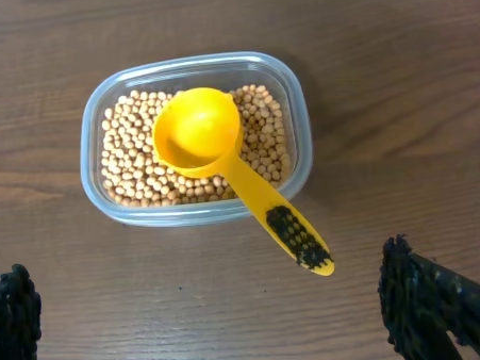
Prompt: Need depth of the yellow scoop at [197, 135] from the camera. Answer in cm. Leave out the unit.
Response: 26.7

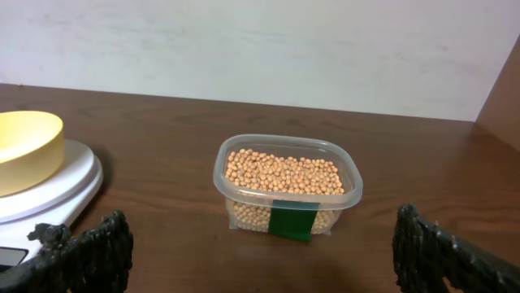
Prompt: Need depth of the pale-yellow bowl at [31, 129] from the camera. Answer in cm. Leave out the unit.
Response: 31.7

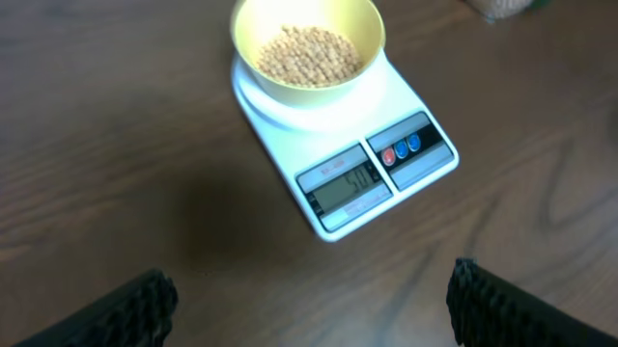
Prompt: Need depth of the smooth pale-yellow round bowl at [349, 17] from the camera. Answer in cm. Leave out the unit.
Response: 28.0

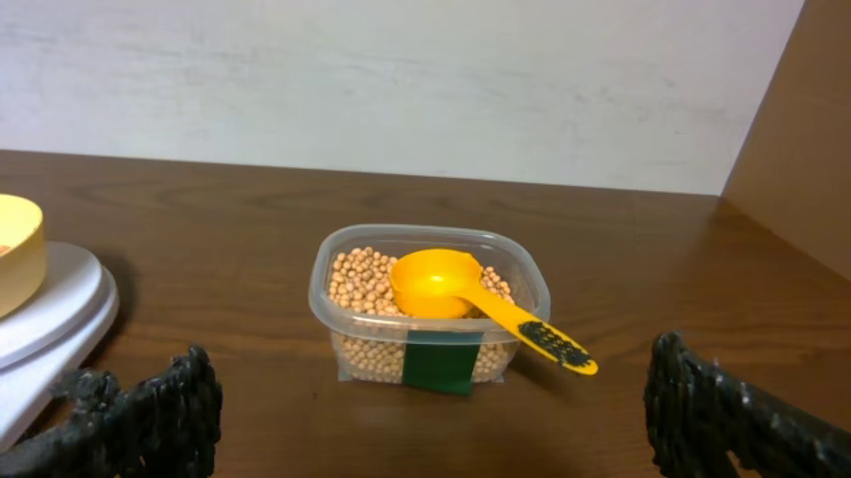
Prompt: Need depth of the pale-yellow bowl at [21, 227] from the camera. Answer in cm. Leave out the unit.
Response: 28.7

